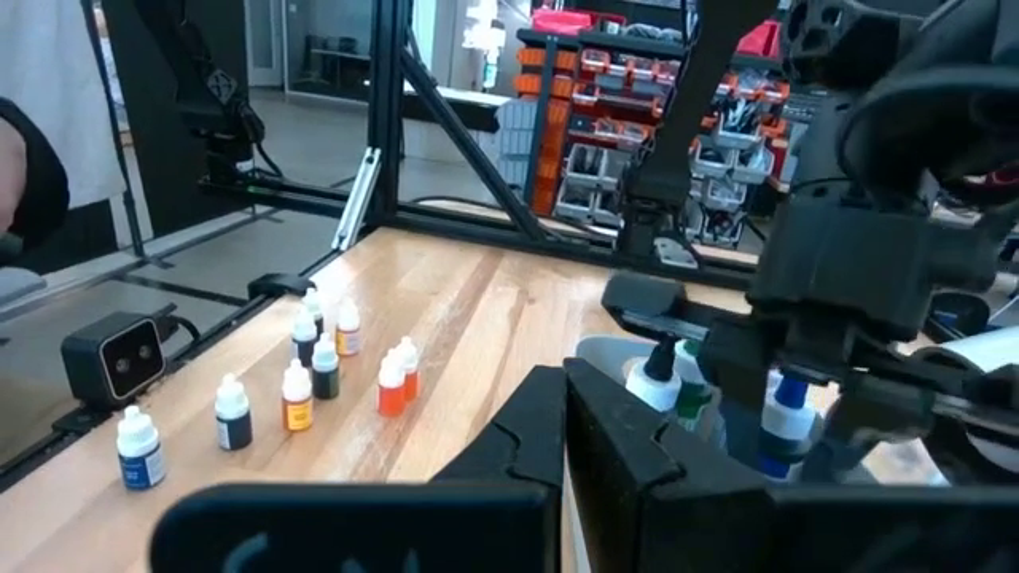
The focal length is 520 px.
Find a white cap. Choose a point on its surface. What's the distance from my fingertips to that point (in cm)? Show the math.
Where the fingertips would meet: at (561, 376), depth ≈ 10.9 cm
White cap: at (295, 376), depth ≈ 32.5 cm
Ahead = object depth − fingertip depth = 32.5 − 10.9 = 21.6 cm
Right of the fingertips ≈ -14.7 cm
Down from the fingertips ≈ 3.7 cm
Distance = √(ahead² + right² + down²) = √(21.6² + (-14.7)² + 3.7²) = 26.4 cm
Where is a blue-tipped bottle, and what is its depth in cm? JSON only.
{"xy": [790, 414], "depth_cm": 25.8}
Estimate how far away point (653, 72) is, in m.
2.184
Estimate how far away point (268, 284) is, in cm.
50.9
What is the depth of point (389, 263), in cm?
60.7
